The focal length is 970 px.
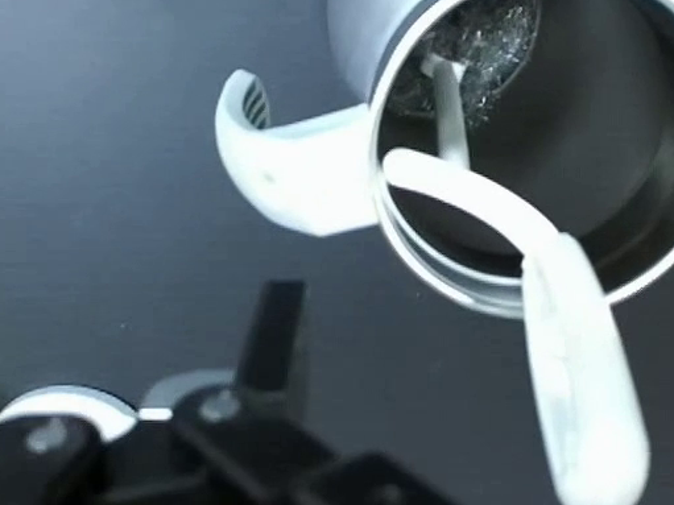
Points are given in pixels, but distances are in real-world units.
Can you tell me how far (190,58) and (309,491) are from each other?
0.36 meters

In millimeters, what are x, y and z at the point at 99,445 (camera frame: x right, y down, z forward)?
(-27, 22, 113)

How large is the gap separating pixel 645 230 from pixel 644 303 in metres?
0.26

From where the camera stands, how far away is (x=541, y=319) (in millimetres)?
199

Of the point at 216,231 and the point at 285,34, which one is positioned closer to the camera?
the point at 285,34

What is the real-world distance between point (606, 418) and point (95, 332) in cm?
36.2

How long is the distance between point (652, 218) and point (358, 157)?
0.07m

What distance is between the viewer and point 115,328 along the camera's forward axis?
18.98 inches

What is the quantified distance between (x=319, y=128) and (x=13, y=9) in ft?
0.82

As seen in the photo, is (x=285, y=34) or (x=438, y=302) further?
(x=438, y=302)

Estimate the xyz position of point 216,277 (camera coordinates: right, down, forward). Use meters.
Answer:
(-0.058, 0.012, 0.473)

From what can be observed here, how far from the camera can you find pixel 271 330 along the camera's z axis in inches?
5.50

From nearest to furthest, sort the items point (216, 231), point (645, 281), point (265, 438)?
point (265, 438) < point (645, 281) < point (216, 231)

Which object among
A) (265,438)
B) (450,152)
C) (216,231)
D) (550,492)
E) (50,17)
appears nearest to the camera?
(265,438)

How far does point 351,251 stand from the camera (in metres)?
0.47

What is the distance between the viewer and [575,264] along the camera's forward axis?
20.4 cm

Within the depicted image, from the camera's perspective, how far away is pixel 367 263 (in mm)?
472

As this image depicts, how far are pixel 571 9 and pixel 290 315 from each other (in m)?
0.30

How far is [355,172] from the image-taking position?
223 mm

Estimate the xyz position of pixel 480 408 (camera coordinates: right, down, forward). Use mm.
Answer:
(75, 81, 503)

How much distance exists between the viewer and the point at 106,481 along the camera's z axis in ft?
0.37

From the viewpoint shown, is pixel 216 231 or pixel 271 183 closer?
pixel 271 183

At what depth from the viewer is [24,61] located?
43.3 cm
